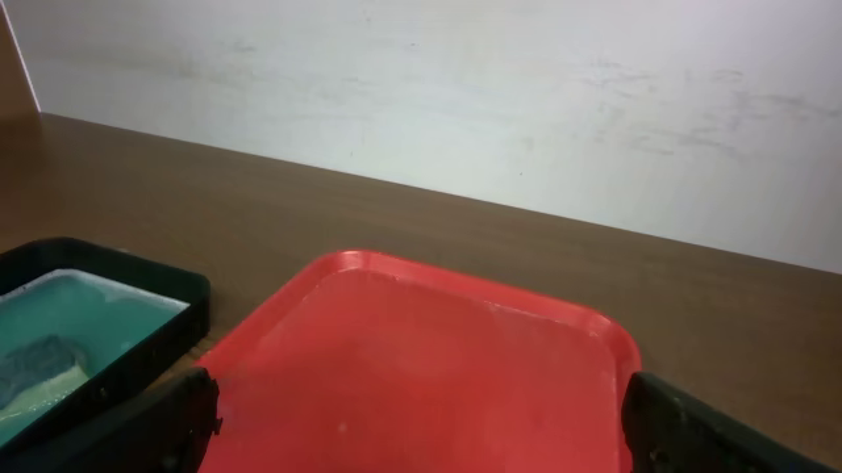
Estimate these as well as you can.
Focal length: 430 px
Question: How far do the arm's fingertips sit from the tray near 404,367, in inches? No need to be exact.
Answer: Approximately 10 inches.

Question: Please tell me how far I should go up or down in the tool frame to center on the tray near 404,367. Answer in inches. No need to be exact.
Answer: Down by 6 inches.

